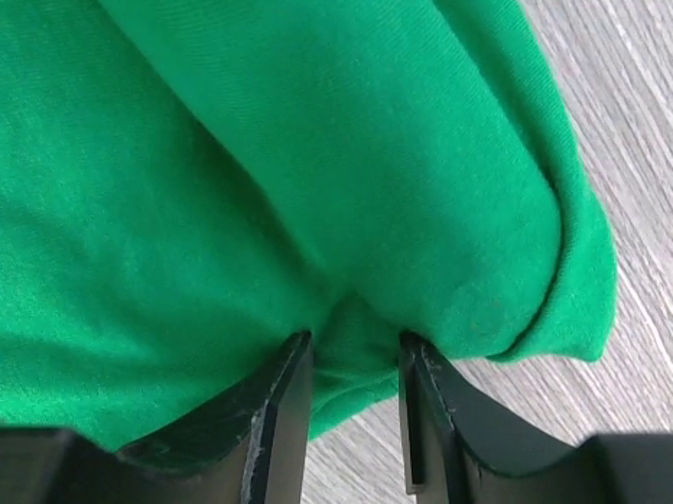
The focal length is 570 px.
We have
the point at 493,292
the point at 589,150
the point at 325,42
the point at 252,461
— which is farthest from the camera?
the point at 589,150

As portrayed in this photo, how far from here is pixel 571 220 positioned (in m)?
0.135

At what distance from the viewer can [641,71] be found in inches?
6.95

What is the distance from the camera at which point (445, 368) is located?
11.5 centimetres

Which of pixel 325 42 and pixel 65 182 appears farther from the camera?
pixel 65 182

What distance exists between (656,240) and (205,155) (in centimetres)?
15.3

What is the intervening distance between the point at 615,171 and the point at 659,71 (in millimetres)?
34

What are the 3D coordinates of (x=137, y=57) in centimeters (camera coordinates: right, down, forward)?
(-4.3, -4.2, 12.8)

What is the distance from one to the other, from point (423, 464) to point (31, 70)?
0.117m

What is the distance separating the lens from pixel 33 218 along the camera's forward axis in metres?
0.131

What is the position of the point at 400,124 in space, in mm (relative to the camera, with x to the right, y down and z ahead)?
(13, -25, 113)

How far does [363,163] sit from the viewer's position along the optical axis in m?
0.116

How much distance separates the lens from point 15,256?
0.431 feet

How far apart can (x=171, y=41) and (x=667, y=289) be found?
0.592 feet

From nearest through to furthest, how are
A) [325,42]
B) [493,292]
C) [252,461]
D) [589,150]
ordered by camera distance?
[252,461] < [325,42] < [493,292] < [589,150]

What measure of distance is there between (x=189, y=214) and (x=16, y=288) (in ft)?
0.139

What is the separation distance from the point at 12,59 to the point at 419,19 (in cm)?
8.7

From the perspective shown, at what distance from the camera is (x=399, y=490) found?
180 mm

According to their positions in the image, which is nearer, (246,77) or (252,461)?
(252,461)

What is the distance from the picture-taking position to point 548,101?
5.02 inches

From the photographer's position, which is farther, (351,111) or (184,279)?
(184,279)

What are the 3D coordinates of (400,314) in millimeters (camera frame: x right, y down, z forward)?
(15, 15, 132)

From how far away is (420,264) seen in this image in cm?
12.4
